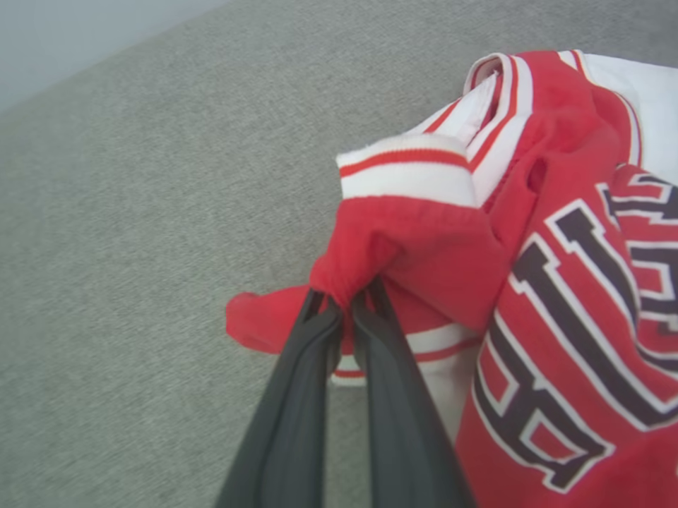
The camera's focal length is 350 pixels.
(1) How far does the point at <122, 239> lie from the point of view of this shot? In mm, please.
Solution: 212 millimetres
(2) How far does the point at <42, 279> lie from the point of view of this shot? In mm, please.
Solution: 210 millimetres
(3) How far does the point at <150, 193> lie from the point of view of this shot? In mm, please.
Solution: 221 millimetres
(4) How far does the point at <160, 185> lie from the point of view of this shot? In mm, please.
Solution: 222 millimetres
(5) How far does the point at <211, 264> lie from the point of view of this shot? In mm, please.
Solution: 198 millimetres
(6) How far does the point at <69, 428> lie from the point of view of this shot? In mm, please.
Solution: 178 millimetres
